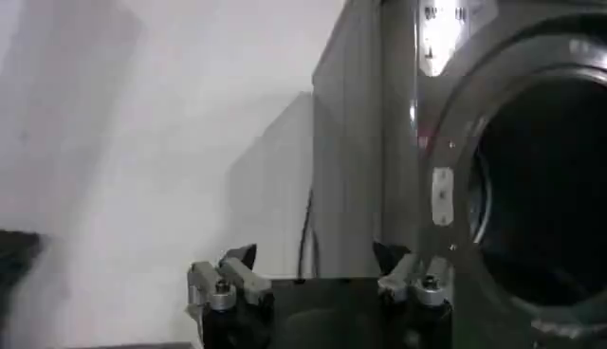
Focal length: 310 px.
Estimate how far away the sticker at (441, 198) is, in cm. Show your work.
Physical span ≈ 8.5 cm
Edge pixels: (441, 225), (443, 168)
Apparent span = √((443 − 441)² + (225 − 168)²) = 57 px
Distance = focal length × physical span ÷ apparent span = 310 × 8.5 ÷ 57 = 46.2 cm
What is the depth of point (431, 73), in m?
0.458
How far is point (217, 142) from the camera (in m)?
1.083
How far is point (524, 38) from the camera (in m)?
0.481
